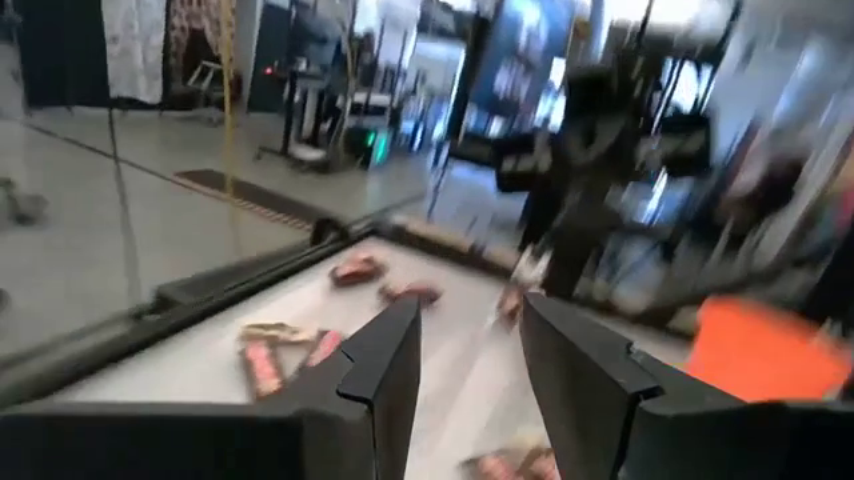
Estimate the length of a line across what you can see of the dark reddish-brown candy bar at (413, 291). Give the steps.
True span ≈ 8.9 cm
Endpoints: (381, 288), (440, 295)
Span in the image = √((440 − 381)² + (295 − 288)²) = 59 px
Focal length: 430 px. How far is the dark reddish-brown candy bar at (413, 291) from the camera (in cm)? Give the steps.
Depth = focal length × true span ÷ span in the image = 430 × 8.9 ÷ 59 = 64.9 cm
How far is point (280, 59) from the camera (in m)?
4.649
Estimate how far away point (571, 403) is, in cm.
7.7
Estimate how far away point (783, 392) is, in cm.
45.7
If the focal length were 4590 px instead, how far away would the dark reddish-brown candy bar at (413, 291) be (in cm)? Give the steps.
Depth = focal length × true span ÷ span in the image = 4590 × 8.9 ÷ 59 = 692.4 cm
